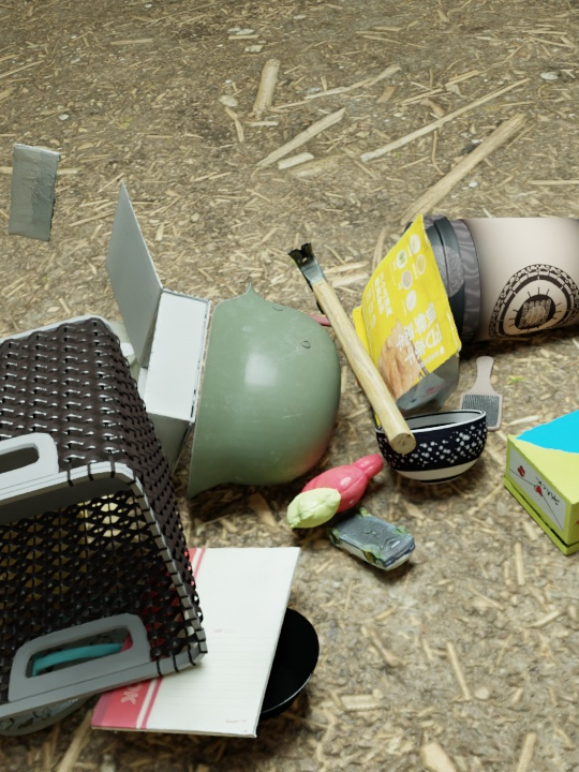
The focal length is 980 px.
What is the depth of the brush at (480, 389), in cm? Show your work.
Opposite edges: (489, 356), (489, 430)
Actual size parallel to the image plane ≈ 8.9 cm
Size in pixels = 430 - 356 = 74 px
Distance from the camera = focal length · actual size / size in pixels = 980 · 8.9 / 74 = 117.9 cm
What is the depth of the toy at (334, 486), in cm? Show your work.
Opposite edges: (286, 519), (383, 462)
Actual size parallel to the image plane ≈ 12.0 cm
Size in pixels = √((383 - 286)² + (519 - 462)²) = 113 px
Distance from the camera = focal length · actual size / size in pixels = 980 · 12.0 / 113 = 104.1 cm
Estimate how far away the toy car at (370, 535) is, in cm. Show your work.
Opposite edges: (333, 520), (409, 558)
Actual size parallel to the image plane ≈ 8.8 cm
Size in pixels = √((409 - 333)² + (558 - 520)²) = 85 px
Distance from the camera = focal length · actual size / size in pixels = 980 · 8.8 / 85 = 101.5 cm
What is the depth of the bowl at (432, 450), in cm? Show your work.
Opposite edges: (380, 450), (488, 432)
Actual size parallel to the image plane ≈ 11.9 cm
Size in pixels = √((488 - 380)² + (450 - 432)²) = 109 px
Distance from the camera = focal length · actual size / size in pixels = 980 · 11.9 / 109 = 107.0 cm
